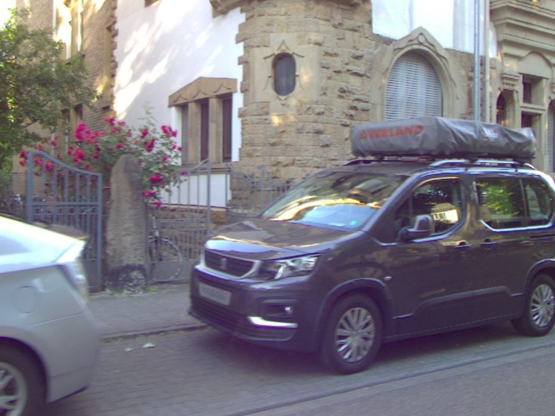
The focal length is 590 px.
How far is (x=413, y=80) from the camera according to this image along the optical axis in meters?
11.7

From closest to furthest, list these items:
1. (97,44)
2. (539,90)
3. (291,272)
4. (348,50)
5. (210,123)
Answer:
1. (291,272)
2. (348,50)
3. (210,123)
4. (539,90)
5. (97,44)

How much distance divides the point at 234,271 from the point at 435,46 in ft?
26.9

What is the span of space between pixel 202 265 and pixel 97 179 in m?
4.00

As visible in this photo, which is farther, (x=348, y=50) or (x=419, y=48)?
(x=419, y=48)

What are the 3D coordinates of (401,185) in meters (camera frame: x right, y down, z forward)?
(1.13, -0.21, 5.71)

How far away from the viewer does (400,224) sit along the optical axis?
5546 millimetres

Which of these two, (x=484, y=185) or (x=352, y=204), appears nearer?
(x=484, y=185)

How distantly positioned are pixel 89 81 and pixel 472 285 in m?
12.4

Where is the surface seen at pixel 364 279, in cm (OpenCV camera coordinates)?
(72, 58, 519)

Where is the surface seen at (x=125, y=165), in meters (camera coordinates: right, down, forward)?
(-2.05, -0.54, 7.76)

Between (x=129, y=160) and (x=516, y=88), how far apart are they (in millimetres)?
9242

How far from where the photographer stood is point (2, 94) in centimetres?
1366

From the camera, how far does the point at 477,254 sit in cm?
605

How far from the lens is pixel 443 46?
38.9 feet

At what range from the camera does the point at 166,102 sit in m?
12.2

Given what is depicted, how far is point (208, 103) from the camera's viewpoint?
11.0 m

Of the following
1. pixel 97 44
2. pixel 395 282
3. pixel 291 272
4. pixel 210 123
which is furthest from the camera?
pixel 97 44

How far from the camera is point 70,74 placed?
48.5 ft

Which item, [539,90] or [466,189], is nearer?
[466,189]

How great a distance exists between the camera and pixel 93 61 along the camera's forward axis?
55.2ft

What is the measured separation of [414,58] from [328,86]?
2.58 m

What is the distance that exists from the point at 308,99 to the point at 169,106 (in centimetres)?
370
